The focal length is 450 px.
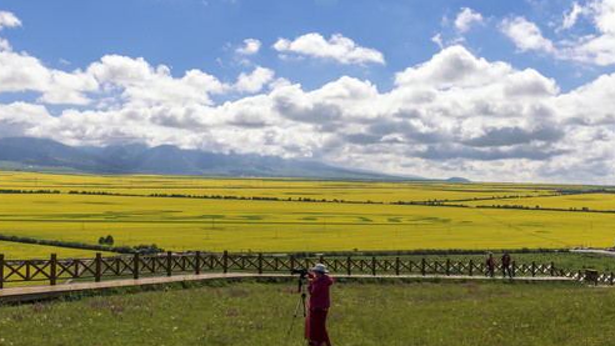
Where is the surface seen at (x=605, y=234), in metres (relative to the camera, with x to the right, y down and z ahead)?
(52.89, 10.95, 77.78)

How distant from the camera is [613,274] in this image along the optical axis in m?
43.7

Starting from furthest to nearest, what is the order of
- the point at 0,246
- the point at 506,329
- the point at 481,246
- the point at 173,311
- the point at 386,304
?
the point at 481,246 → the point at 0,246 → the point at 386,304 → the point at 173,311 → the point at 506,329

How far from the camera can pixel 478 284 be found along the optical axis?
34476 mm

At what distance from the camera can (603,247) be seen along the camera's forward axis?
215 feet

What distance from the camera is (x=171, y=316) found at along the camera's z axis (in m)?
18.0

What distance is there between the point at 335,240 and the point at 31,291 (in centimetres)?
4679

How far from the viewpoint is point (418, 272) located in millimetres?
39314

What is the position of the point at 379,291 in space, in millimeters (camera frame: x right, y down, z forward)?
(4538, 7513, 28015)

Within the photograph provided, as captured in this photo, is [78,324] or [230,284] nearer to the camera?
[78,324]

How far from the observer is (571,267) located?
1930 inches

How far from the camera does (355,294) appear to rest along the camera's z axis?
86.8 feet

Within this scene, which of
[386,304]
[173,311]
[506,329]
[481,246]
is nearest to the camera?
[506,329]

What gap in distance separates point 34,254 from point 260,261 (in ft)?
94.8

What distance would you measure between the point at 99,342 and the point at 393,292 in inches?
716

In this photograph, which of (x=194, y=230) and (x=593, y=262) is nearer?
(x=593, y=262)

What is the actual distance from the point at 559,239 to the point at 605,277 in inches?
1266

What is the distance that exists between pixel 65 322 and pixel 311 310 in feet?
31.1

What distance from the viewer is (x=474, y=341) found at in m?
14.3

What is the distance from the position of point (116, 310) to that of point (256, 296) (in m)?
7.36

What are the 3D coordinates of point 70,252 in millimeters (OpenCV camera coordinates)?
(-25085, 8558, 48388)

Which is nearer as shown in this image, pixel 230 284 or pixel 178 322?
pixel 178 322

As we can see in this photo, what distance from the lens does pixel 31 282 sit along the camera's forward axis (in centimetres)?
3306
